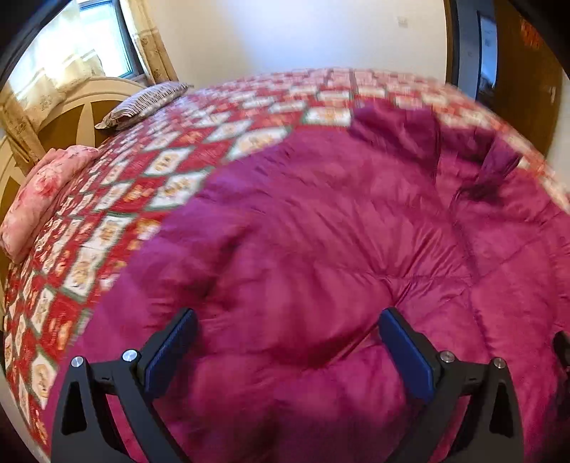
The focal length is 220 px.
**Question:** Tell me how far into the scene point (101, 201) sits, measured from the camera.
(A) 1.318 meters
(B) 0.822 meters
(C) 0.320 meters
(D) 0.513 meters
**Answer:** C

**Question:** Looking at this photo, is point (180, 319) or point (101, 276) farther from where the picture was taken?
(A) point (180, 319)
(B) point (101, 276)
**Answer:** B

**Question:** depth check: point (178, 277) beyond point (204, 196)?
(A) Yes
(B) No
**Answer:** B

**Question:** Could you estimate how far point (404, 169) is from the camera?
(A) 0.081 meters
(B) 0.173 meters
(C) 0.038 meters
(D) 0.018 meters
**Answer:** B

**Question:** Estimate how far from the lens point (130, 207) is.
(A) 0.595 meters
(B) 0.276 meters
**Answer:** B

**Question:** Any idea how far point (180, 319) is from point (101, 276)?
(A) 0.100 meters
(B) 0.202 meters
(C) 0.408 meters
(D) 0.824 meters
**Answer:** B

